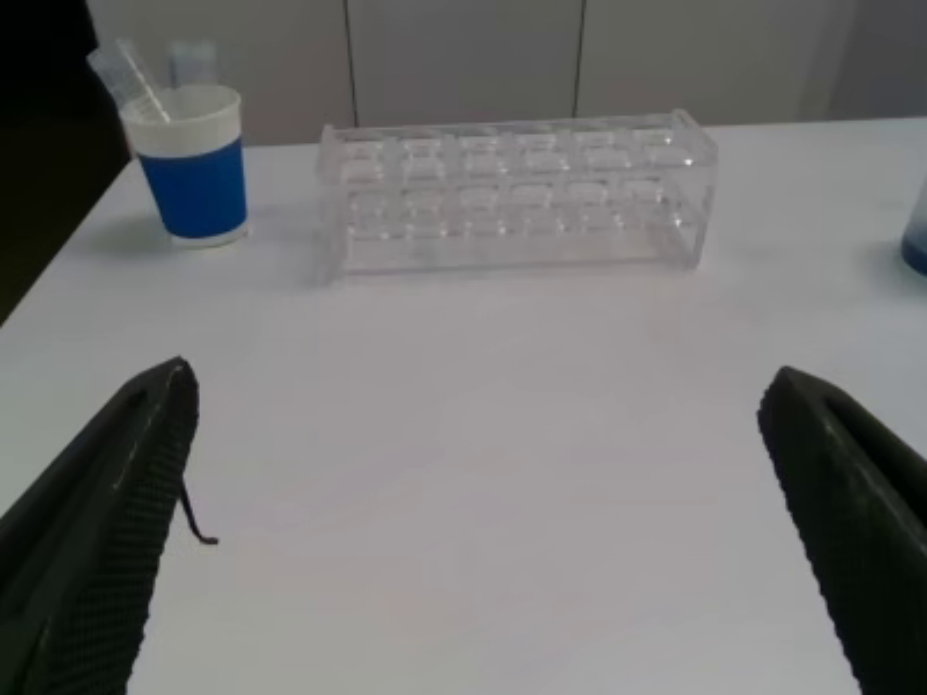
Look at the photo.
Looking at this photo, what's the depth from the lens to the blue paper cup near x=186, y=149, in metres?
About 0.476 m from the camera.
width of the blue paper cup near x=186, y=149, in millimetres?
It's about 63 mm across.
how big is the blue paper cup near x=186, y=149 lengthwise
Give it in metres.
Approximately 0.105 m.
